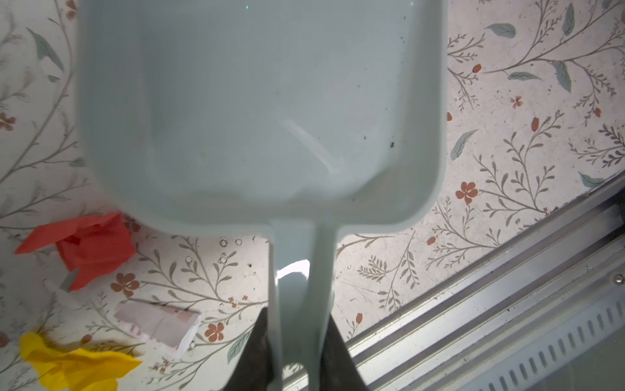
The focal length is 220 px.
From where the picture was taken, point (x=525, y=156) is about 0.190 metres away.
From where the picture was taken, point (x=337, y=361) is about 0.067 metres away.
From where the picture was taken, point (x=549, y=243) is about 0.201 metres away.
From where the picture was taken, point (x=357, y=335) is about 0.192 metres away.
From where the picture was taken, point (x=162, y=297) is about 0.174 metres away.
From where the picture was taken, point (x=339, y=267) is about 0.184 metres away.
